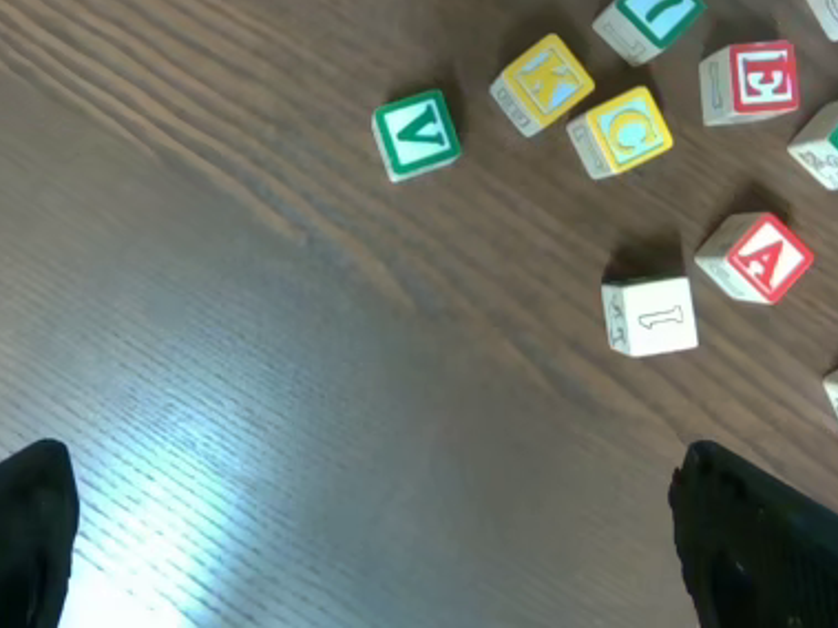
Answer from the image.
### If the gripper closed right now aiming at the red-lettered block at column 752, row 255, on which side of the red-lettered block at column 752, row 255, from the camera's view, would the gripper close, left or right?
Left

### Starting at the red-lettered block at column 752, row 255 in the picture, which horizontal direction leads away from the yellow-faced cube at column 542, row 85, left or right?
Right

### In top-left-origin pixel coordinates, is the y of the red-lettered block at column 752, row 255 minus the y of the yellow-faced cube at column 542, row 85 negative or positive?
Positive

### Turn the image upside down: which of the red-lettered block at column 752, row 255 or the yellow-faced cube at column 542, row 85 would now appear lower?
The yellow-faced cube

